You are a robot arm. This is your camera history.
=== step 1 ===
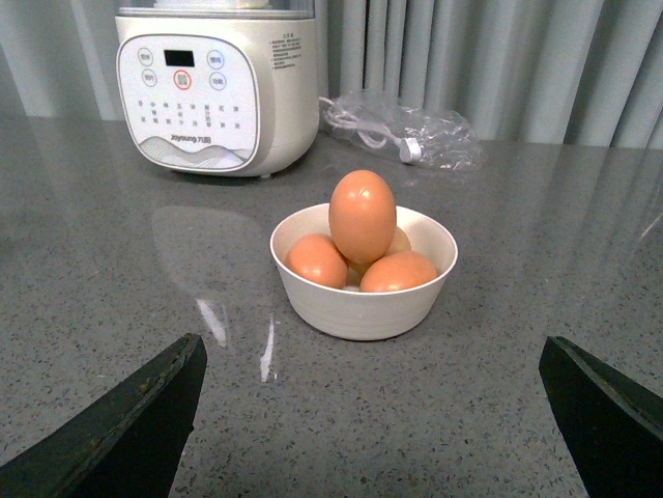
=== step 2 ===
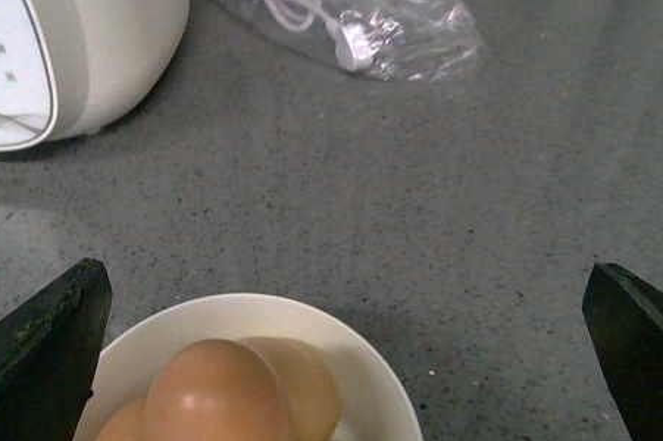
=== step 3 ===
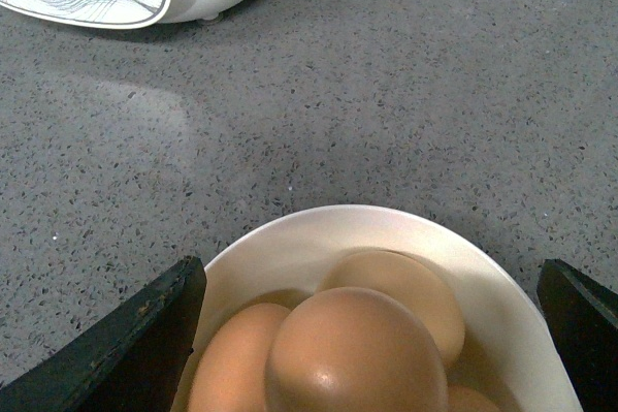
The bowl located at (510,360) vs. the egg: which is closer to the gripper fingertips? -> the egg
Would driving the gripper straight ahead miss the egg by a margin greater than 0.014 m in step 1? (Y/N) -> Y
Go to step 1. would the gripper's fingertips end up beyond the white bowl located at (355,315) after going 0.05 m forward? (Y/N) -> N
